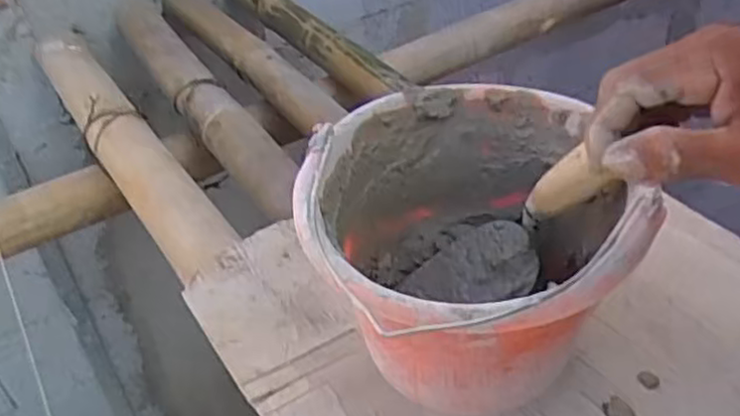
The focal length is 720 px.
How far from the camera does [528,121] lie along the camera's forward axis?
57.2 centimetres

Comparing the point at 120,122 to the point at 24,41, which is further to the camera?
the point at 24,41

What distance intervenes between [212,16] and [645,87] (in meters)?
0.946

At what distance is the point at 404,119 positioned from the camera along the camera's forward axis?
1.874 feet

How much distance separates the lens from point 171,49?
1083 mm

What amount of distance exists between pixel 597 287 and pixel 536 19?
0.875m

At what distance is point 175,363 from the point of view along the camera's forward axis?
5.826 feet

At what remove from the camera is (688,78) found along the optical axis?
30.7 cm

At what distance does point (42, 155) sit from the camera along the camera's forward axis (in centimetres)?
133.3

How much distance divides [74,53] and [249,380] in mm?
795

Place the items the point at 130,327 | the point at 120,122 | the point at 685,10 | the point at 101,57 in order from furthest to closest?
the point at 685,10 → the point at 130,327 → the point at 101,57 → the point at 120,122

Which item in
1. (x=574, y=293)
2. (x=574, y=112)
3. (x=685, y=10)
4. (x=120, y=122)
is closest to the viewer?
(x=574, y=293)

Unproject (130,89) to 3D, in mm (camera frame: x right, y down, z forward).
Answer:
(-456, -225, 1381)

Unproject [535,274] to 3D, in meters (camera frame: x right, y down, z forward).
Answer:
(0.122, 0.049, 0.530)

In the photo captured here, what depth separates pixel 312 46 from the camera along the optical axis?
1.083 meters

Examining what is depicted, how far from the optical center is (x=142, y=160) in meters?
0.830

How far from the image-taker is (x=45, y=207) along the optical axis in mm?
938

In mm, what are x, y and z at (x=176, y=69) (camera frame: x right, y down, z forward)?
(-272, -195, 1017)

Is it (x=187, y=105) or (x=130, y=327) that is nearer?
(x=187, y=105)

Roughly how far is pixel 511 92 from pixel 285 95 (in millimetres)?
461

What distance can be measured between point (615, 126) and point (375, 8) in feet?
4.151

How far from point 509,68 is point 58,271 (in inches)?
43.42
